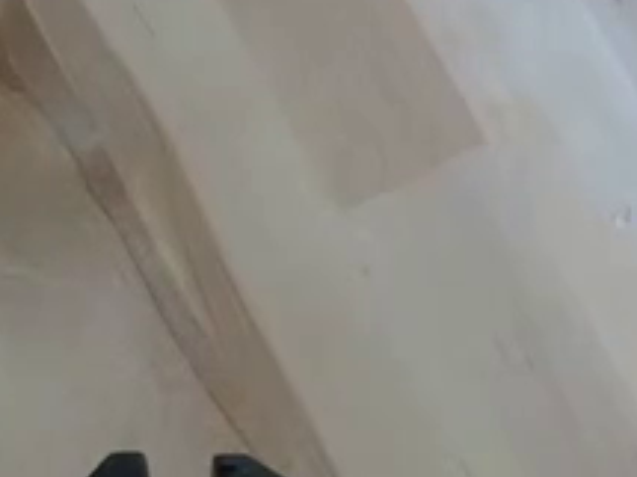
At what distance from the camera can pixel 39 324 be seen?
219 millimetres

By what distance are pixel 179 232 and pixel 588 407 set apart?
0.11m

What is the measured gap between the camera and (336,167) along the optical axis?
250 mm

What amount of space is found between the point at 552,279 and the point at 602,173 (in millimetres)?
32

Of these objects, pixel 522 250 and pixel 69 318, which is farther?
pixel 522 250

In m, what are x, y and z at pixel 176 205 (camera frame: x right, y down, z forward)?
(-0.035, -0.008, 0.236)

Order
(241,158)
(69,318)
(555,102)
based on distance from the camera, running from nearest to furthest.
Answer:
1. (69,318)
2. (241,158)
3. (555,102)

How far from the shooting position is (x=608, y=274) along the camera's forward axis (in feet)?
0.86

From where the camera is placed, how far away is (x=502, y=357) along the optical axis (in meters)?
0.25

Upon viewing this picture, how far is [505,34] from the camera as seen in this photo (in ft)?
0.89

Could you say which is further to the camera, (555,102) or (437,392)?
(555,102)

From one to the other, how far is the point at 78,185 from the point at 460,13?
0.358ft

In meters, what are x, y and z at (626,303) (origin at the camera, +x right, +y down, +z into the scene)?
(0.075, 0.017, 0.263)

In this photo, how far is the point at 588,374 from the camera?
0.839 ft

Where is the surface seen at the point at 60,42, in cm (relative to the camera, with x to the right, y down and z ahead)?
(-6.3, -4.8, 23.7)

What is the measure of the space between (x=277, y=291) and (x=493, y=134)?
70 mm

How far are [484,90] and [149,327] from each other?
4.18 inches

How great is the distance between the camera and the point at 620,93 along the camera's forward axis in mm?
277

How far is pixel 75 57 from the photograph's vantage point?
0.24m

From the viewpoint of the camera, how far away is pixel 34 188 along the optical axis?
0.23m

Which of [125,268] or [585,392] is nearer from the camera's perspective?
[125,268]

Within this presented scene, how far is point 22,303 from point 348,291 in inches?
3.11

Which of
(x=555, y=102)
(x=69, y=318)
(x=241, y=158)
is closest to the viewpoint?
(x=69, y=318)
